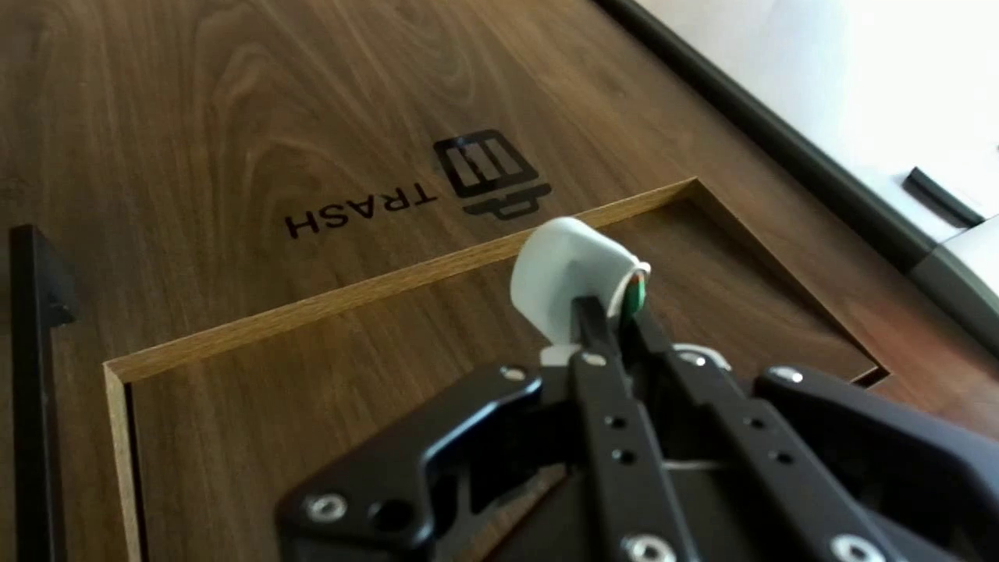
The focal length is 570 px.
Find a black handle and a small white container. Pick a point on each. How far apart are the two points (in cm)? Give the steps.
Black handle: pixel (36, 375), depth ≈ 20.7 cm
Small white container: pixel (567, 273), depth ≈ 16.8 cm
Gap in the image plane ≈ 19.1 cm
Depth gap = 20.7 - 16.8 = 3.9 cm
Distance = sqrt(gap in the image plane^2 + depth gap^2) = sqrt(19.1^2 + 3.9^2) = 19.5 cm
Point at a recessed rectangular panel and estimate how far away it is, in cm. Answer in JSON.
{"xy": [296, 390], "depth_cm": 26.2}
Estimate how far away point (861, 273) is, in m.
0.33
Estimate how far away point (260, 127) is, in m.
0.35
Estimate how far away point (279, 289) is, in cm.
28.0
